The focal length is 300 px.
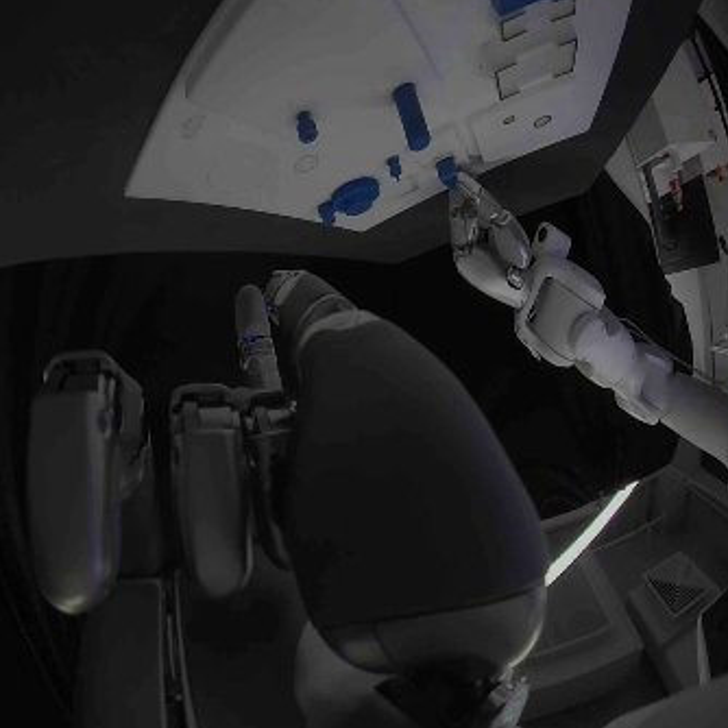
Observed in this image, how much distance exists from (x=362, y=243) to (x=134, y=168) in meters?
0.47

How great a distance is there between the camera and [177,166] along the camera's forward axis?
0.568 ft

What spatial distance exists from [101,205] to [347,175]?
24.4 cm

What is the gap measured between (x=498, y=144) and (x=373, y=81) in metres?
0.22

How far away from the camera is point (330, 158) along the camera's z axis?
24.7 centimetres

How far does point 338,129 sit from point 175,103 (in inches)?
4.77

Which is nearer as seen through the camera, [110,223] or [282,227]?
[110,223]

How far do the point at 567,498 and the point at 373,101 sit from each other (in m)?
1.65

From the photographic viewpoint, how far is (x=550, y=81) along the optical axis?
0.617 ft

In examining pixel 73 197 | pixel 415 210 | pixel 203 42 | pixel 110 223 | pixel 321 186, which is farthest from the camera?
pixel 415 210

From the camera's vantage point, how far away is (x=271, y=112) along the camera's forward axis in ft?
0.49

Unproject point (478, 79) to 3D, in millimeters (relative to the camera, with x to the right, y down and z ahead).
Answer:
(100, -183, 189)

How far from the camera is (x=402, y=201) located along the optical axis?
41.3cm

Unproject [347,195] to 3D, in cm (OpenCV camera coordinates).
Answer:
(-1.6, -15.5, 31.4)

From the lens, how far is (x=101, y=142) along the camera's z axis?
4.67 inches

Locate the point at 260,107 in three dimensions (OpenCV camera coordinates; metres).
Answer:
(-0.059, -0.125, 0.143)

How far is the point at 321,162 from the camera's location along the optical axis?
250 mm

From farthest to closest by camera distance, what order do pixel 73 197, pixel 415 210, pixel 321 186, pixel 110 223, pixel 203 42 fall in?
pixel 415 210
pixel 321 186
pixel 110 223
pixel 73 197
pixel 203 42

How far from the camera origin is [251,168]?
22.0cm

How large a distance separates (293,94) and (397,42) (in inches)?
2.64

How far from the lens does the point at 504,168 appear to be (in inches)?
15.57

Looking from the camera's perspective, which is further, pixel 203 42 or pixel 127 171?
pixel 127 171

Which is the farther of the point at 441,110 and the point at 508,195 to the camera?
the point at 508,195
